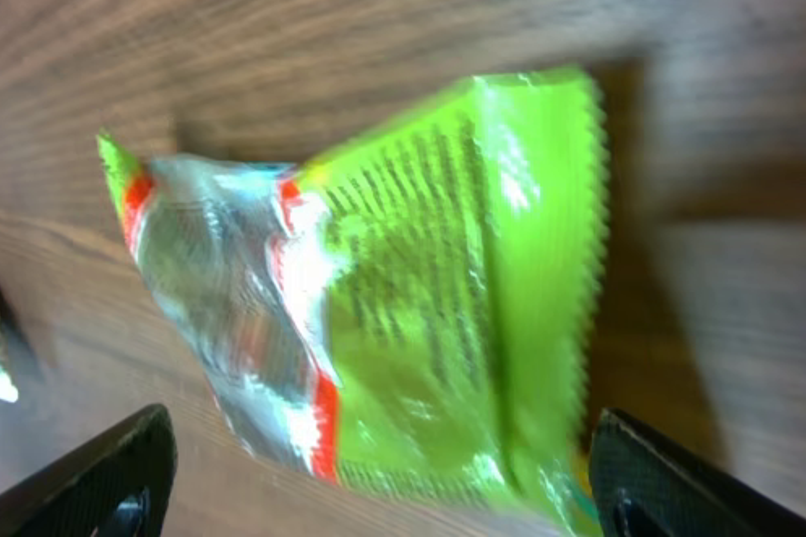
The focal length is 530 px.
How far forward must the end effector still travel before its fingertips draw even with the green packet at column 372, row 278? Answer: Counting only the direction the gripper points, the green packet at column 372, row 278 is ahead of the jaw tips by 3.6 cm.
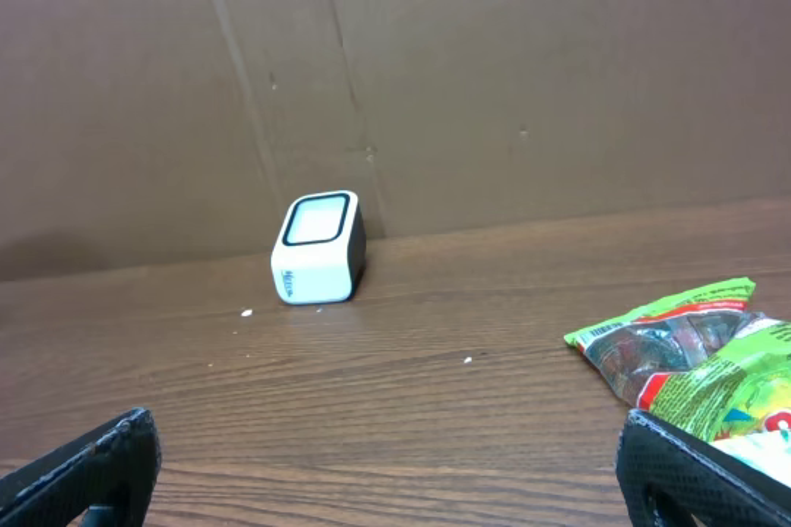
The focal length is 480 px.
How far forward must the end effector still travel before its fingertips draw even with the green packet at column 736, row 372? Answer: Counting only the direction the gripper points, the green packet at column 736, row 372 is ahead of the jaw tips by 14.4 cm.
